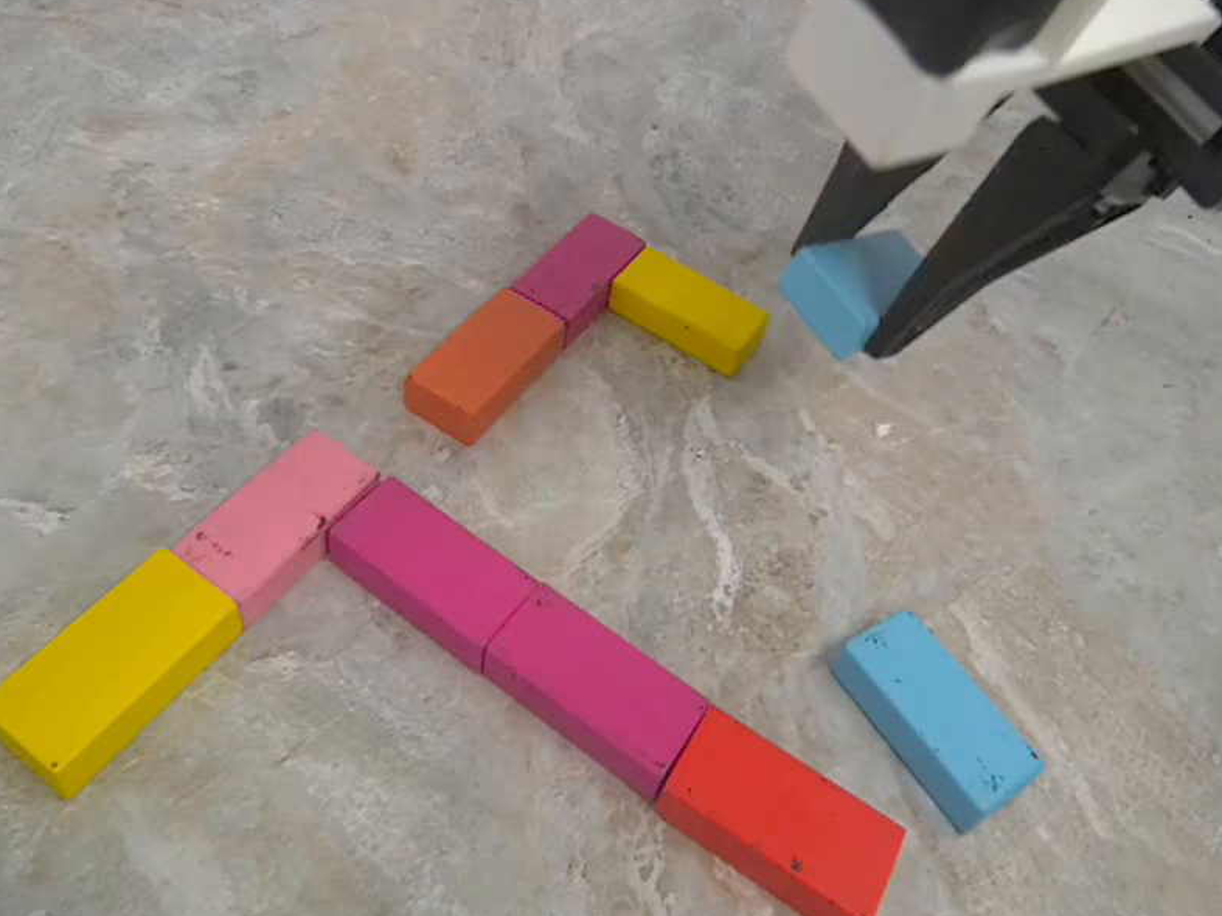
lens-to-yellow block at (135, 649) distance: 28.2 cm
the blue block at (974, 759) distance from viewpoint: 29.5 cm
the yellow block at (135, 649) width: 3.3 cm
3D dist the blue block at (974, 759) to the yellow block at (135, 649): 23.4 cm
